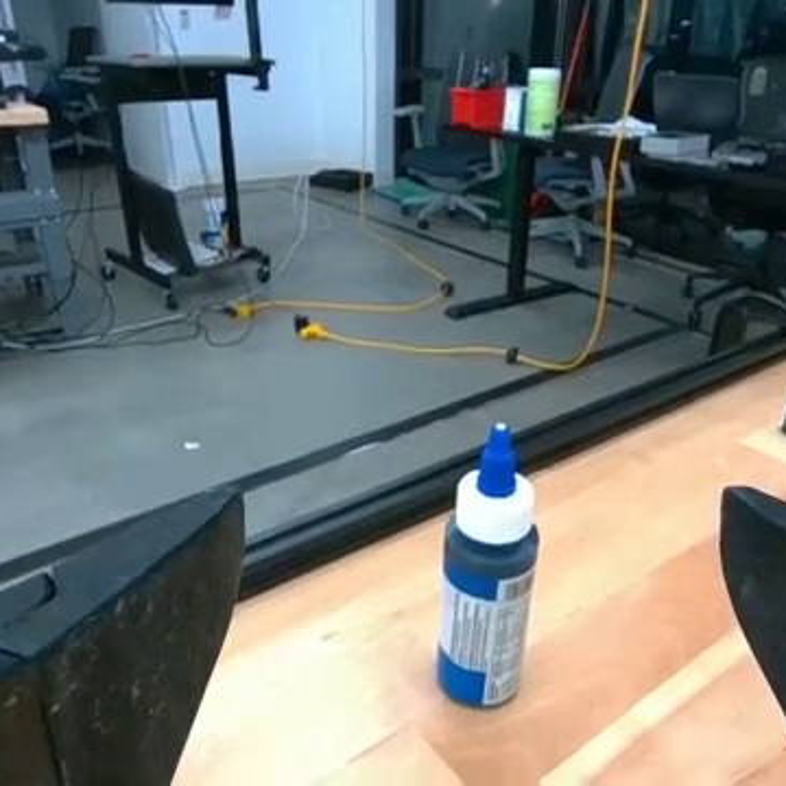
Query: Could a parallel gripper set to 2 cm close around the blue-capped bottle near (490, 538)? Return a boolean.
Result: False
